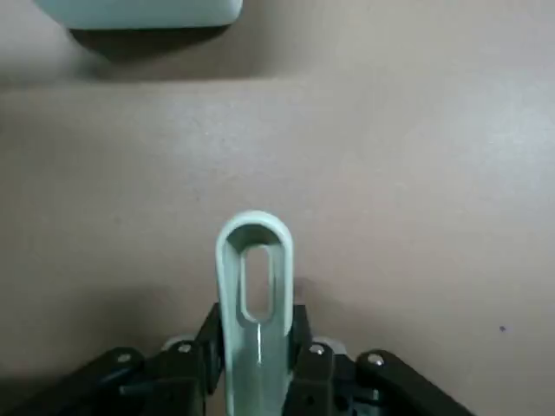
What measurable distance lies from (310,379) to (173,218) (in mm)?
173

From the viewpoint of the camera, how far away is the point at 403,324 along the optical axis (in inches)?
9.03

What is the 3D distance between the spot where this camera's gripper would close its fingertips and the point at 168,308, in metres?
0.100

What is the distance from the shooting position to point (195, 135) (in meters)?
0.243

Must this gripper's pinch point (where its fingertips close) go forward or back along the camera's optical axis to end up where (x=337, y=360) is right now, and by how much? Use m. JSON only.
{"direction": "back", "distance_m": 0.045}

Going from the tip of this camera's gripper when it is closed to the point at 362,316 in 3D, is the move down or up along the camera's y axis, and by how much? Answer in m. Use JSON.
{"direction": "down", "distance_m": 0.021}

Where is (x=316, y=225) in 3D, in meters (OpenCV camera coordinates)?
(0.027, 0.009, 0.236)

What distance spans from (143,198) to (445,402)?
21.4cm

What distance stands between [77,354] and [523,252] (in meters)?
0.316

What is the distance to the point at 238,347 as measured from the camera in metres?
0.141

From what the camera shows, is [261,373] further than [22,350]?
No

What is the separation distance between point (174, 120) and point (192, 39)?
6.4 cm

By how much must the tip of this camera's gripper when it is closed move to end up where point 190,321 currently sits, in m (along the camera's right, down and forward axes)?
(-0.052, 0.023, 0.072)

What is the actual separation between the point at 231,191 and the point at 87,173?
0.105 meters

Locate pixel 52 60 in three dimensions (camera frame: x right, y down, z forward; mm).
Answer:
(-168, -114, 248)

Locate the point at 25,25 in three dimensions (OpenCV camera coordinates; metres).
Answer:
(-0.189, -0.140, 0.250)

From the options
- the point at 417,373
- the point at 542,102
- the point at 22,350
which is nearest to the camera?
the point at 417,373

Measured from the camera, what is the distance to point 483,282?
0.233 meters

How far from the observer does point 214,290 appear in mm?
231

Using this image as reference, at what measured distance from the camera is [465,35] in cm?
25.3

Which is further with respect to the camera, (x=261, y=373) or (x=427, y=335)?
(x=427, y=335)

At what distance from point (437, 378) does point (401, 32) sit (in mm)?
251

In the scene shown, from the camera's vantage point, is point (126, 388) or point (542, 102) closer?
point (126, 388)

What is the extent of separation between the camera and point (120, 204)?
0.777 feet

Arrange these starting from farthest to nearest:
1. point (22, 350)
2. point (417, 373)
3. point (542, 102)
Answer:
point (542, 102) > point (22, 350) > point (417, 373)

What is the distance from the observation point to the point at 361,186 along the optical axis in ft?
0.786

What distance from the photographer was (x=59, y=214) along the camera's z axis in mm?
236
